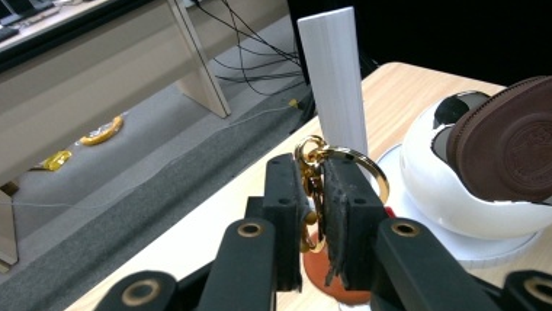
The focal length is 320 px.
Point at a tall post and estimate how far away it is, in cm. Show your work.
Pixel: (334, 76)
Edges: (311, 85), (360, 80)
Size in the image = √((360 − 311)² + (85 − 80)²) = 49 px
True size ≈ 1.9 cm
Depth = focal length × true size / size in the image = 320 × 1.9 / 49 = 12.4 cm
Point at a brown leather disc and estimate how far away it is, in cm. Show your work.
Pixel: (533, 147)
Edges: (519, 83), (519, 201)
Size in the image = 201 − 83 = 118 px
True size ≈ 8.6 cm
Depth = focal length × true size / size in the image = 320 × 8.6 / 118 = 23.3 cm
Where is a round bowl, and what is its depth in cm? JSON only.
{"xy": [455, 179], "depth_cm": 23.6}
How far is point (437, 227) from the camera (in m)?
0.30
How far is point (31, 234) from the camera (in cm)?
141.3
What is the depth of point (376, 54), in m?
1.24
